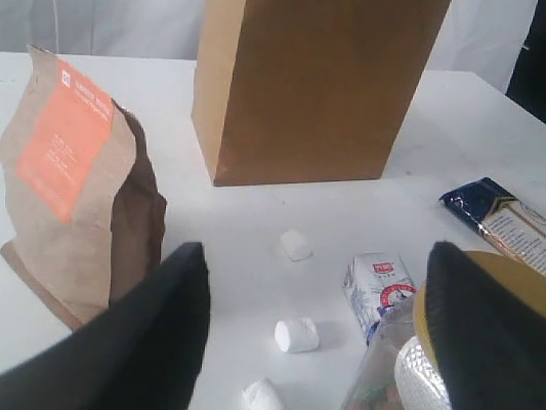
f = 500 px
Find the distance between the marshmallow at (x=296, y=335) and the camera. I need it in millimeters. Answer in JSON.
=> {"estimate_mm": 388}
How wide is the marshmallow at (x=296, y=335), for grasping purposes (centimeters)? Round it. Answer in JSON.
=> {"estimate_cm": 3}
